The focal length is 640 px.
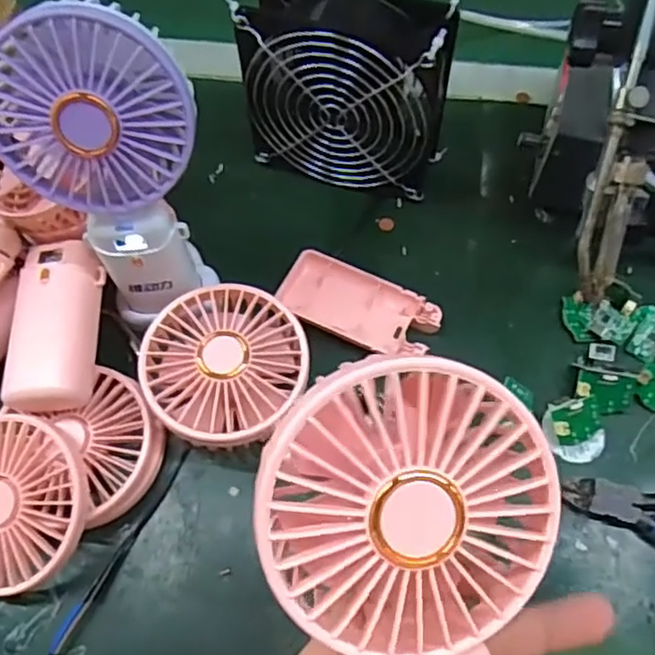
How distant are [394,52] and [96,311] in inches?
9.03

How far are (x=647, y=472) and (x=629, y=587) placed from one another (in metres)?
0.062

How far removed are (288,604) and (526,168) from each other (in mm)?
344

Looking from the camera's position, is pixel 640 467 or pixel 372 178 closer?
pixel 640 467

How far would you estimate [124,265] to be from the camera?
0.343m

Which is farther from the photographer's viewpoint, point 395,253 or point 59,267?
point 395,253

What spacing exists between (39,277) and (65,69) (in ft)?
0.378

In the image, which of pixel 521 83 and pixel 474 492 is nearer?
pixel 474 492

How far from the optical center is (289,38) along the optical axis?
0.363m

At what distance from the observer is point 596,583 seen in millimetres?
327

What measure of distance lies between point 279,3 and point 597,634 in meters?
0.352

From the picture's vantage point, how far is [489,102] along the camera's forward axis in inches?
18.55

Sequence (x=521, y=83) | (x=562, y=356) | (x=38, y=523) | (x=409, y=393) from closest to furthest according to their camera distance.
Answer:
(x=409, y=393) < (x=38, y=523) < (x=562, y=356) < (x=521, y=83)

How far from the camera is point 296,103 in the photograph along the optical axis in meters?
0.388

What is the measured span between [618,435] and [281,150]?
269mm

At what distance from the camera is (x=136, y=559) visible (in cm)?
33.7

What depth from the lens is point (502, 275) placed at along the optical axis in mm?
403

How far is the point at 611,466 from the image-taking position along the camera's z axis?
0.351m

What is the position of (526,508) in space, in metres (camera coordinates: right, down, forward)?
(0.059, 0.053, 0.189)

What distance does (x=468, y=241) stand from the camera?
0.417 m

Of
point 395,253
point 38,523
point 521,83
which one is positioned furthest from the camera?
point 521,83

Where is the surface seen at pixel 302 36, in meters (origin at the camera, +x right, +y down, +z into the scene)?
(-0.014, -0.164, 0.363)

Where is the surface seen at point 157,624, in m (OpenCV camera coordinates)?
(-0.085, 0.148, 0.320)
